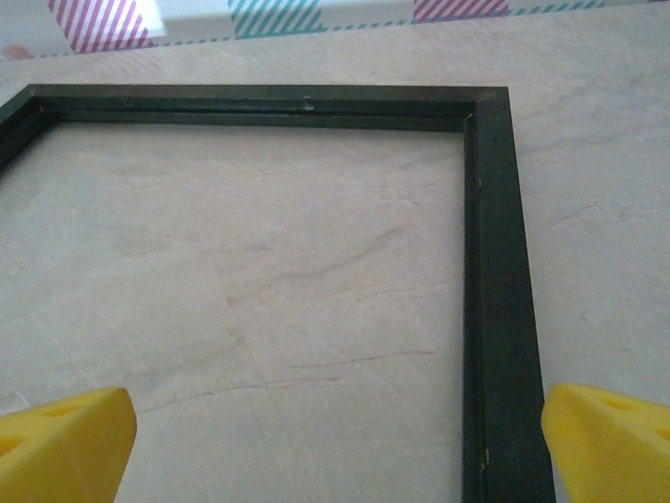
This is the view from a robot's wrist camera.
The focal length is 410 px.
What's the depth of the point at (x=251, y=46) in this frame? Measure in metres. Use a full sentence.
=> From the lens, the point at (x=251, y=46) is about 0.374 m away.
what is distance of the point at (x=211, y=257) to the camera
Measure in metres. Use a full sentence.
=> The z-distance from the camera to the point at (x=211, y=257) is 0.215 m.
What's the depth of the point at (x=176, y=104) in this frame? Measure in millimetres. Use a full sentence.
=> The point at (x=176, y=104) is at a depth of 286 mm.
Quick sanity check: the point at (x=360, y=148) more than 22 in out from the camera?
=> no
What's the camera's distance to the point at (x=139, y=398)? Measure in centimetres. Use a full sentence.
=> Looking through the camera, the point at (x=139, y=398) is about 17.2 cm away.
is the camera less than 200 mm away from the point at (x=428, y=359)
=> yes
